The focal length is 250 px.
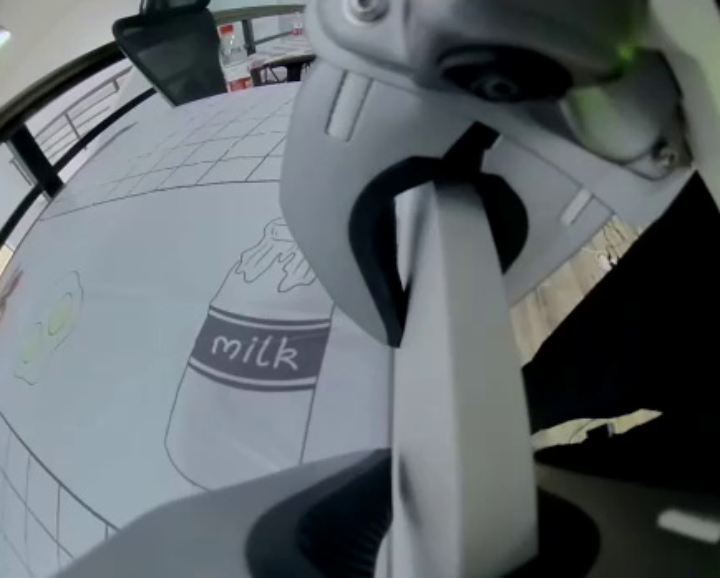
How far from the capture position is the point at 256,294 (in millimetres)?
168

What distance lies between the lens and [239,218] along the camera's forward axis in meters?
0.22

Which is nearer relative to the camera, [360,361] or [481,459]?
[481,459]

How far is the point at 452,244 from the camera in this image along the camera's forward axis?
0.278 feet

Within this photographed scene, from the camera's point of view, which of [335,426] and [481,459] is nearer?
[481,459]

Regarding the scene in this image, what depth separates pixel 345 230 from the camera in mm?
77

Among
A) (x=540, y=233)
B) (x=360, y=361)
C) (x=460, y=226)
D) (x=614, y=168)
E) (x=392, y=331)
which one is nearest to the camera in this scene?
(x=614, y=168)

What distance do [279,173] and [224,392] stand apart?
213 millimetres

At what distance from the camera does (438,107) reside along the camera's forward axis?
0.05 m

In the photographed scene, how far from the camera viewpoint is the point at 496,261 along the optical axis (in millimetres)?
80

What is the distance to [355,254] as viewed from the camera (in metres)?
0.08

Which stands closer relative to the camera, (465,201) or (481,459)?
(481,459)

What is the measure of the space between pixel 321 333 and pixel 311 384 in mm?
31

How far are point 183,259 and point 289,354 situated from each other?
0.13 meters

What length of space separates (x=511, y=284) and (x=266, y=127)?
390 mm

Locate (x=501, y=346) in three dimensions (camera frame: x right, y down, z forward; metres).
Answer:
(0.041, 0.016, 0.064)

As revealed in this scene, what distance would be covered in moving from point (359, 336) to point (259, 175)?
8.27 inches

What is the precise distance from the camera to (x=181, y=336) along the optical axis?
6.10 inches

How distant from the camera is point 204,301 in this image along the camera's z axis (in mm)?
169

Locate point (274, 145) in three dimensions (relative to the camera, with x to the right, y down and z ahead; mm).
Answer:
(-108, -176, 294)

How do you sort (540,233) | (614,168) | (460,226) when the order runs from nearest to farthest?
(614,168)
(540,233)
(460,226)

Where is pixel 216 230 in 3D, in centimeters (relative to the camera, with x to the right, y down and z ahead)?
(-12.4, -5.2, 21.1)

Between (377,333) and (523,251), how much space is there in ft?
0.23
